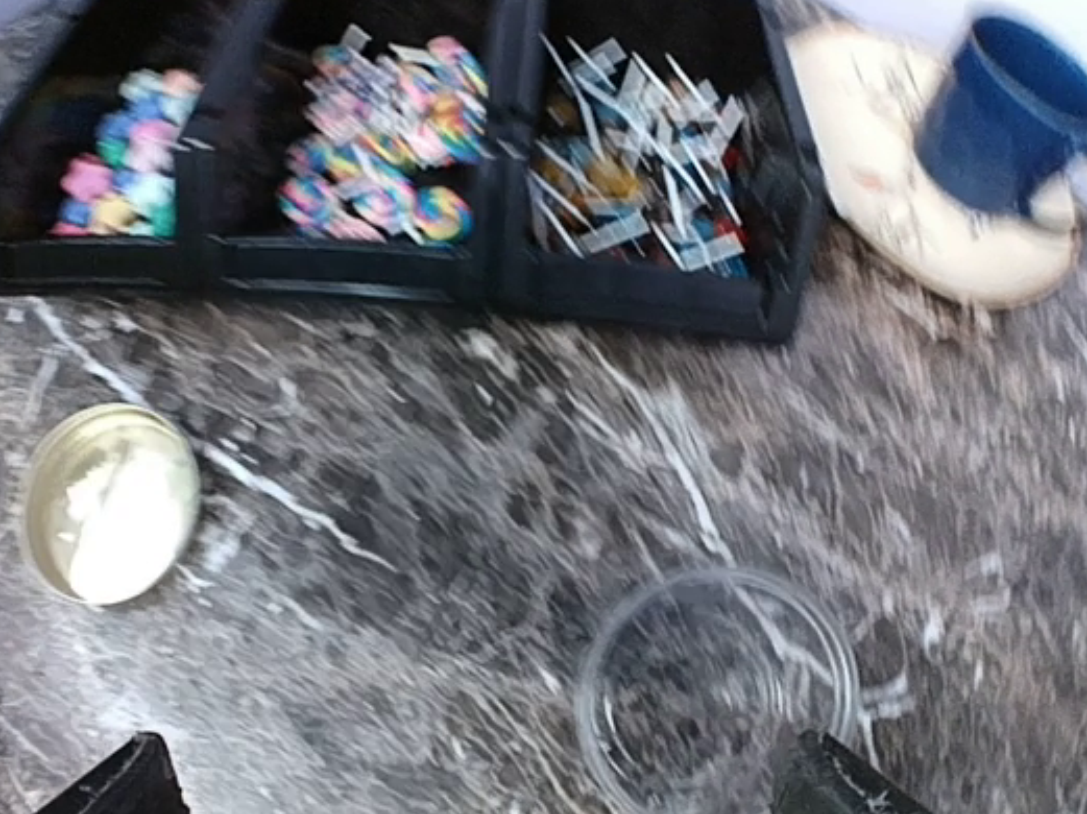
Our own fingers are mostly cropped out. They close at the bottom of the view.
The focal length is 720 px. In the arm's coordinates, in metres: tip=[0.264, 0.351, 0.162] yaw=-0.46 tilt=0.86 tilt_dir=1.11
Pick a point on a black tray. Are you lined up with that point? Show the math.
Black tray: pixel (720, 32)
Where the gripper would land if it went straight down: (482, 746)
Offset right in the image ≈ 0.120 m
Offset up in the image ≈ 0.309 m
Image right, in the arm's axes = (cos(yaw), sin(yaw)) = (cos(-0.46), sin(-0.46)) = (0.896, -0.444)
Image up, in the arm's axes = (-sin(yaw), cos(yaw)) = (0.444, 0.896)
Move = offset right * image right + offset up * image up = 0.120 * (0.896, -0.444) + 0.309 * (0.444, 0.896) = (0.245, 0.224) m
Goal = tip + move = (0.264, 0.351) + (0.245, 0.224) = (0.509, 0.575) m
Length of the move = sqrt(0.245^2 + 0.224^2) = 0.332 m
Lined up (within 0.02 m)? 0.332 >= 0.02, so no
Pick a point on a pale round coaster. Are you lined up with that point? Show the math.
Pale round coaster: pixel (864, 84)
Where the gripper would land if it went straight down: (482, 746)
Offset right in the image ≈ 0.230 m
Offset up in the image ≈ 0.335 m
Image right, in the arm's axes = (cos(yaw), sin(yaw)) = (cos(-0.46), sin(-0.46)) = (0.896, -0.444)
Image up, in the arm's axes = (-sin(yaw), cos(yaw)) = (0.444, 0.896)
Move = offset right * image right + offset up * image up = 0.230 * (0.896, -0.444) + 0.335 * (0.444, 0.896) = (0.355, 0.198) m
Goal = tip + move = (0.264, 0.351) + (0.355, 0.198) = (0.619, 0.549) m
Length of the move = sqrt(0.355^2 + 0.198^2) = 0.406 m
Lined up (within 0.02 m)? 0.406 >= 0.02, so no
